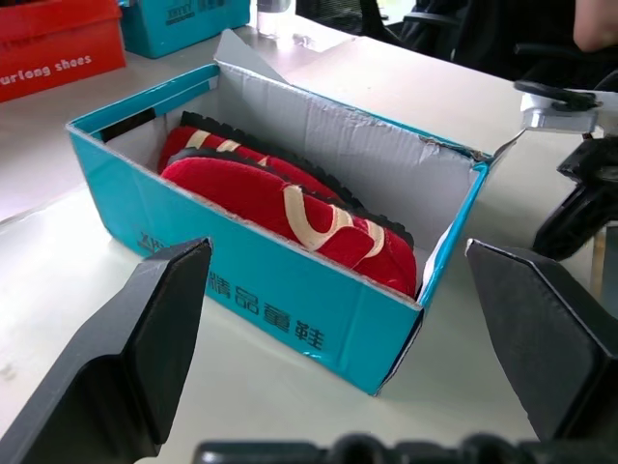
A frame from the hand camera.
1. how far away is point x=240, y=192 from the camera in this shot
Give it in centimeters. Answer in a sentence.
The camera is 23.9 centimetres from point x=240, y=192.
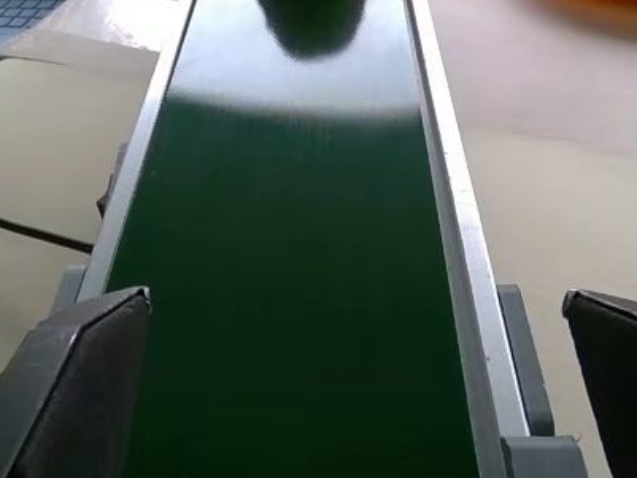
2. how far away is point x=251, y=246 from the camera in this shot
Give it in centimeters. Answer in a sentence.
The camera is 15.3 centimetres from point x=251, y=246.
